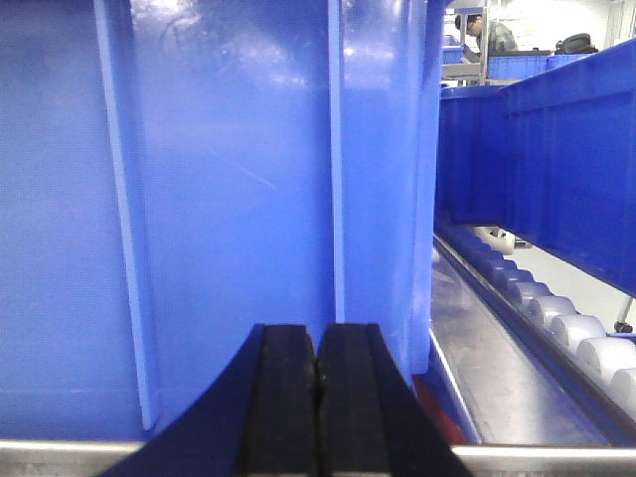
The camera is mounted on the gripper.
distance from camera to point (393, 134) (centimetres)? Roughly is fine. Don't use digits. Eighteen centimetres.
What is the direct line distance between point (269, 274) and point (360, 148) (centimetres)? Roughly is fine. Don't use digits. Six centimetres.
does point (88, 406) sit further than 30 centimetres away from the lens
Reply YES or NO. NO.
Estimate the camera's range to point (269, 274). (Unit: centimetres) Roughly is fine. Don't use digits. Nineteen centimetres.
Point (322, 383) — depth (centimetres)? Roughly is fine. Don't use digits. Nine centimetres.
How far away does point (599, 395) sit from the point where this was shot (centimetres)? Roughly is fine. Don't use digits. Twenty-five centimetres.
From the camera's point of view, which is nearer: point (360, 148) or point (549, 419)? Point (360, 148).
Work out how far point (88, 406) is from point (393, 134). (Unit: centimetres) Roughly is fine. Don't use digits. Sixteen centimetres.
